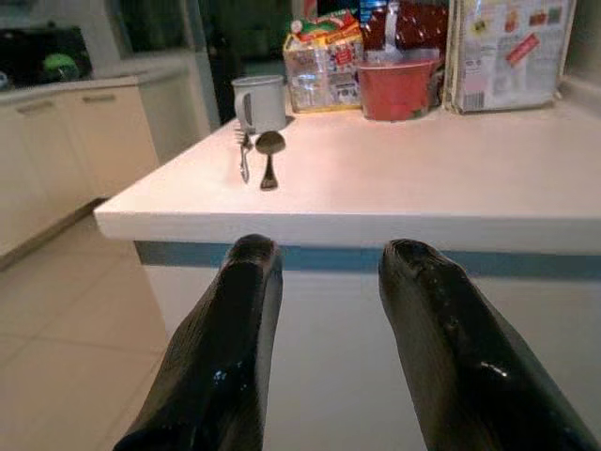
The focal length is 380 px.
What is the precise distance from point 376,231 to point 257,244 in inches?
9.63

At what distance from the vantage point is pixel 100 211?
387mm

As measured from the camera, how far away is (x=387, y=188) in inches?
14.54

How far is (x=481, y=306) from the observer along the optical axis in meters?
0.067

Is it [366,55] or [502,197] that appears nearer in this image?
[502,197]

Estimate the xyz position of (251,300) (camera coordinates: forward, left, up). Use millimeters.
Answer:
(68, 9, -14)

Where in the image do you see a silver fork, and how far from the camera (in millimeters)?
(242, 156), 496 millimeters

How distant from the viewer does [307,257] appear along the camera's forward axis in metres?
0.375

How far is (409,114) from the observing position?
0.583 m

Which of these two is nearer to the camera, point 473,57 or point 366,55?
point 473,57

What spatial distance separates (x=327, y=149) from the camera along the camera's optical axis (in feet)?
1.629

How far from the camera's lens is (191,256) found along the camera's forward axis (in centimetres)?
41.1

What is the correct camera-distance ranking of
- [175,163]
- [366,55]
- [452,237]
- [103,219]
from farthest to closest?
[366,55] → [175,163] → [103,219] → [452,237]

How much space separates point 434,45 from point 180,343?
2.196ft

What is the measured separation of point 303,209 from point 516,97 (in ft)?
1.357

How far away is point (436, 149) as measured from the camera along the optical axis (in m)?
0.451

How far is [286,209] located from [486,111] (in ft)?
1.311

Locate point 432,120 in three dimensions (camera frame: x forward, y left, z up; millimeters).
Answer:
(571, -198, 152)
